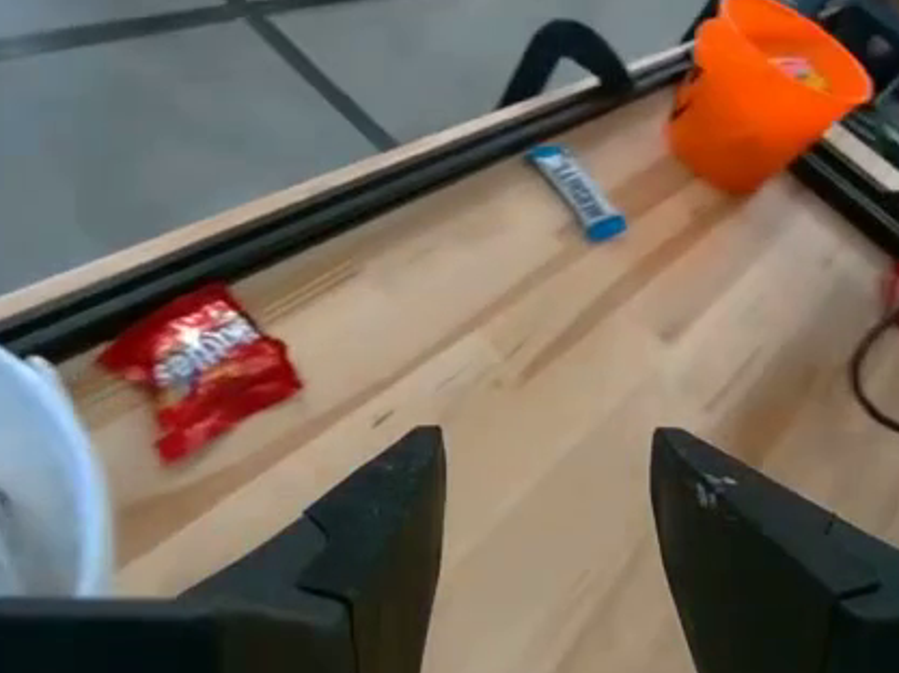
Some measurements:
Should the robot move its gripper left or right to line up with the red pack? Left.
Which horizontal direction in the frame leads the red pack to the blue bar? Right.
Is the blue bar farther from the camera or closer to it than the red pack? Farther.
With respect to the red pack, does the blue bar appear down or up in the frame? Up.
